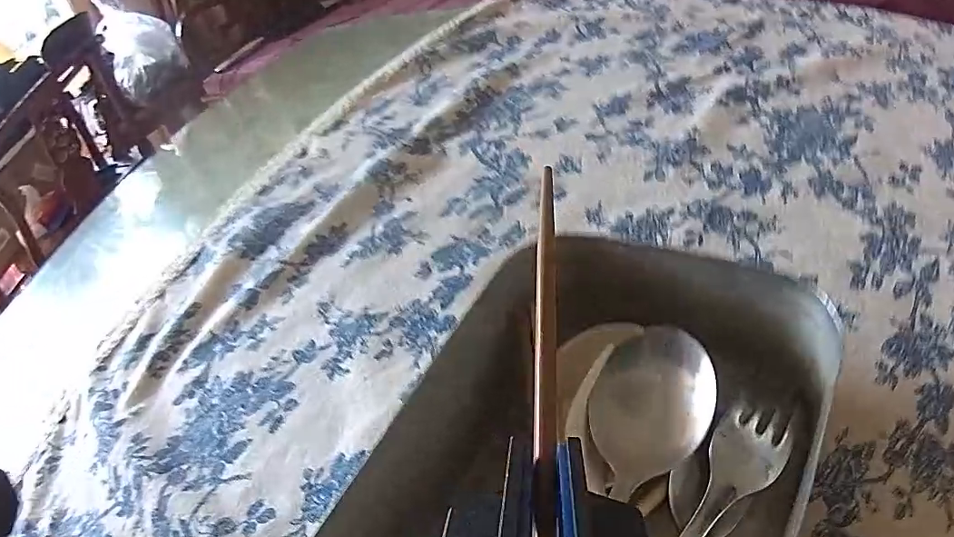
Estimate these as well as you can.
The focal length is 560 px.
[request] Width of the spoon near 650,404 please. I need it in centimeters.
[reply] 4.8 centimeters
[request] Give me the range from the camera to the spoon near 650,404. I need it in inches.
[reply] 7.2 inches
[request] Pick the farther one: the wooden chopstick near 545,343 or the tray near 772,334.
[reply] the tray
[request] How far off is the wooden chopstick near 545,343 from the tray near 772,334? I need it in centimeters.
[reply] 8.9 centimeters
